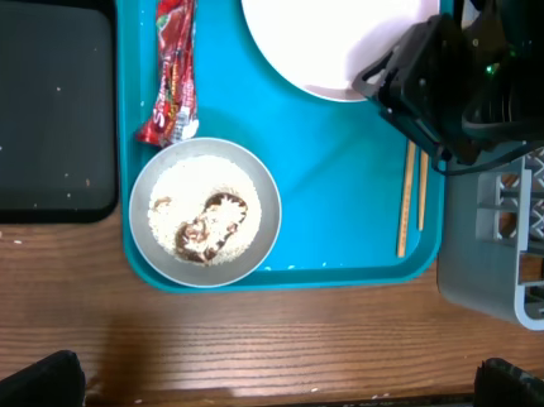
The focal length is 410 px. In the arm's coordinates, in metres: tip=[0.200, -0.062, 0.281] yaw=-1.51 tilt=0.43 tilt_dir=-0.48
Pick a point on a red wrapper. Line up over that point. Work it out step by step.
Red wrapper: at (171, 127)
Where the gripper would land: (208, 241)
Offset right in the image: about -0.028 m
Offset up in the image: about 0.092 m
Image right, in the arm's axes = (cos(yaw), sin(yaw)) = (cos(-1.51), sin(-1.51)) = (0.061, -0.998)
Image up, in the arm's axes = (-sin(yaw), cos(yaw)) = (0.998, 0.061)
Move = offset right * image right + offset up * image up = -0.028 * (0.061, -0.998) + 0.092 * (0.998, 0.061) = (0.090, 0.034) m
New position = tip + move = (0.200, -0.062) + (0.090, 0.034) = (0.290, -0.028) m
Distance to move = sqrt(0.090^2 + 0.034^2) = 0.096 m
Already lined up (within 0.02 m)? 0.096 >= 0.02, so no
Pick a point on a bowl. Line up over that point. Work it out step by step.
Bowl: at (194, 276)
Where the gripper would land: (208, 241)
Offset right in the image: about -0.012 m
Offset up in the image: about -0.028 m
Image right, in the arm's axes = (cos(yaw), sin(yaw)) = (cos(-1.51), sin(-1.51)) = (0.061, -0.998)
Image up, in the arm's axes = (-sin(yaw), cos(yaw)) = (0.998, 0.061)
Move = offset right * image right + offset up * image up = -0.012 * (0.061, -0.998) + (-0.028) * (0.998, 0.061) = (-0.029, 0.010) m
New position = tip + move = (0.200, -0.062) + (-0.029, 0.010) = (0.171, -0.052) m
Distance to move = sqrt((-0.029)^2 + 0.010^2) = 0.031 m
Already lined up (within 0.02 m)? 0.031 >= 0.02, so no
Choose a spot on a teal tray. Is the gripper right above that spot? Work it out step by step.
Teal tray: at (328, 147)
Where the gripper would land: (208, 241)
Offset right in the image: about 0.114 m
Offset up in the image: about 0.085 m
Image right, in the arm's axes = (cos(yaw), sin(yaw)) = (cos(-1.51), sin(-1.51)) = (0.061, -0.998)
Image up, in the arm's axes = (-sin(yaw), cos(yaw)) = (0.998, 0.061)
Move = offset right * image right + offset up * image up = 0.114 * (0.061, -0.998) + 0.085 * (0.998, 0.061) = (0.092, -0.109) m
New position = tip + move = (0.200, -0.062) + (0.092, -0.109) = (0.292, -0.171) m
Distance to move = sqrt(0.092^2 + (-0.109)^2) = 0.143 m
Lined up (within 0.02 m)? 0.143 >= 0.02, so no
